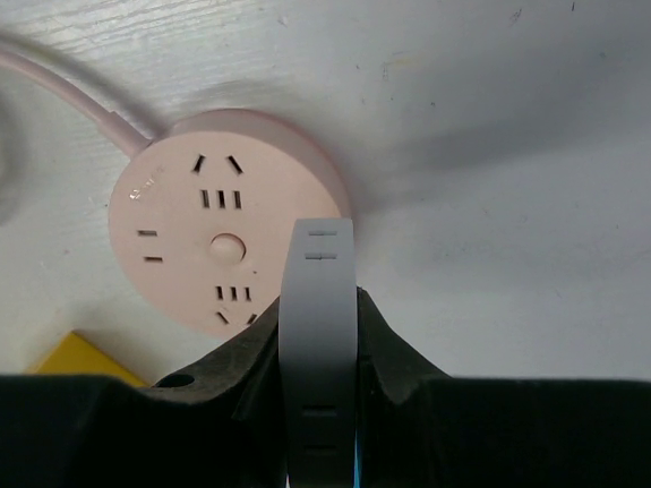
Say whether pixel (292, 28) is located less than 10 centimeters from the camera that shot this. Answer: no
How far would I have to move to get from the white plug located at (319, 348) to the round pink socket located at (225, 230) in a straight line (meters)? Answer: 0.100 meters
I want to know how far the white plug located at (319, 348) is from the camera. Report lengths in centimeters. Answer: 9.0 centimeters
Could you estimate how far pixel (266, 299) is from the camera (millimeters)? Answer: 194 millimeters
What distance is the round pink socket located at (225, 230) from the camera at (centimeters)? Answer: 17.9 centimeters
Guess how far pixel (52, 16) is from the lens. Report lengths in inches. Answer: 6.7 inches
